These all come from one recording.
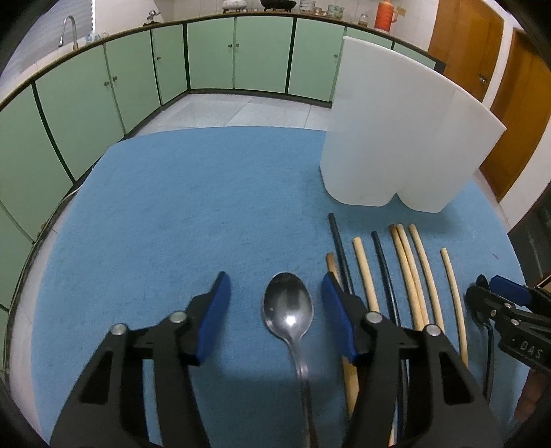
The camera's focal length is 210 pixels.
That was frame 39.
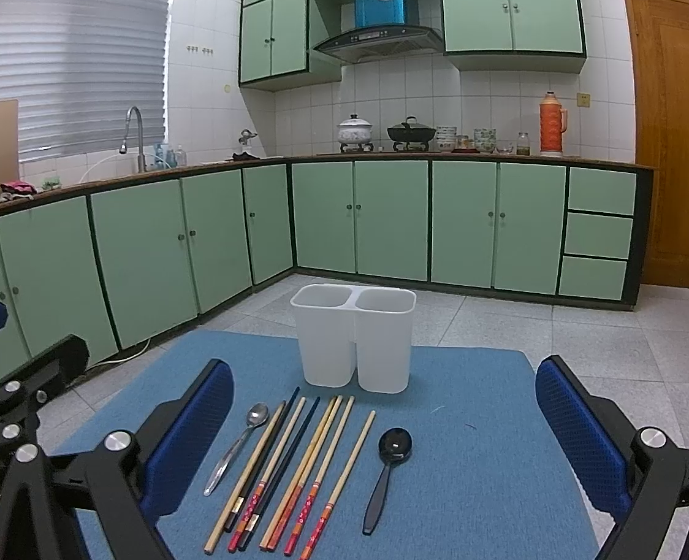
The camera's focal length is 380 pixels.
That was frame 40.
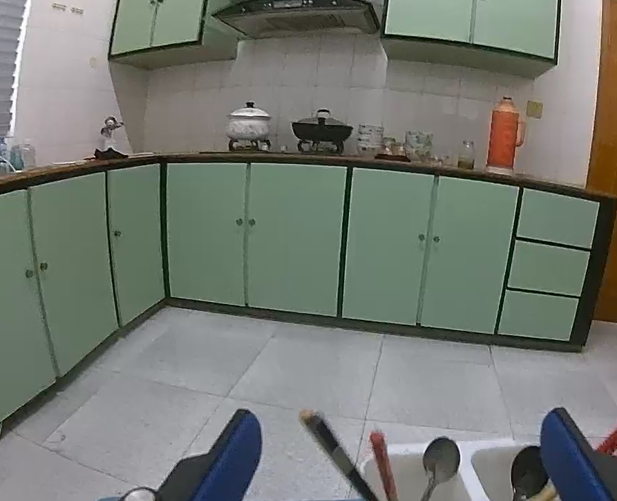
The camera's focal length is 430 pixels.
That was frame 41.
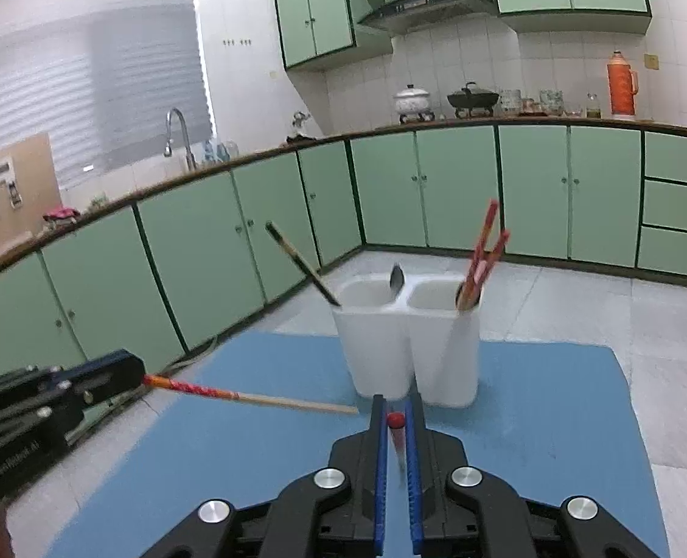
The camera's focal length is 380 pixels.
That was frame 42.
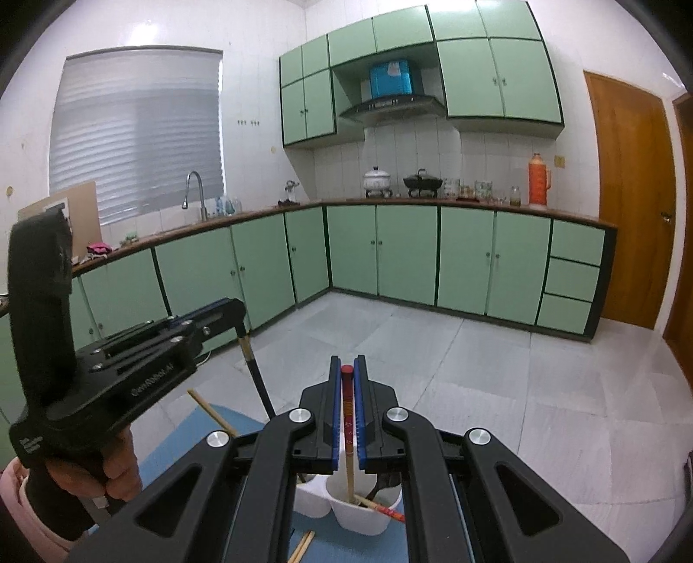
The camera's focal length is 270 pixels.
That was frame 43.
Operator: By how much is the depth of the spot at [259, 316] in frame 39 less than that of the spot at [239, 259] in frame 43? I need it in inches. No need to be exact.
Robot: 55
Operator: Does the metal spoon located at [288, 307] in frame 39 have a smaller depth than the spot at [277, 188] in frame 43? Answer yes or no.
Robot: yes
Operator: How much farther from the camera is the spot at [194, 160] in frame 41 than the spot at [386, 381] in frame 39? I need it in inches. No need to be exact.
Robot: 77
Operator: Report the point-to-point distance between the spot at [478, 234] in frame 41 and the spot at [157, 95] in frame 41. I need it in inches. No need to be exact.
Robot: 85
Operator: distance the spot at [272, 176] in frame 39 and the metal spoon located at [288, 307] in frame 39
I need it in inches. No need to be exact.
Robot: 5
